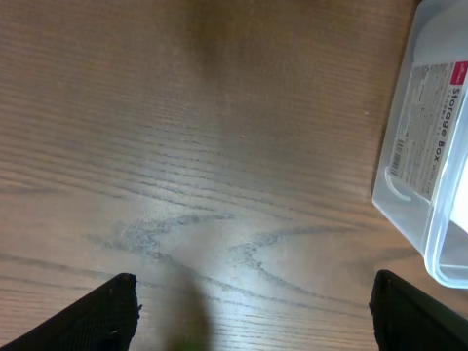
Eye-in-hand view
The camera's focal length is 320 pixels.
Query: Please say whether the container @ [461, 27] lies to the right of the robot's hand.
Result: Yes.
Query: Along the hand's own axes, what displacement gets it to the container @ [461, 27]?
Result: Right: 12.2 cm; up: 7.0 cm; forward: 12.7 cm.
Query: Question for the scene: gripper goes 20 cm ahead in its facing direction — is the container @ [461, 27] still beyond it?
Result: No.
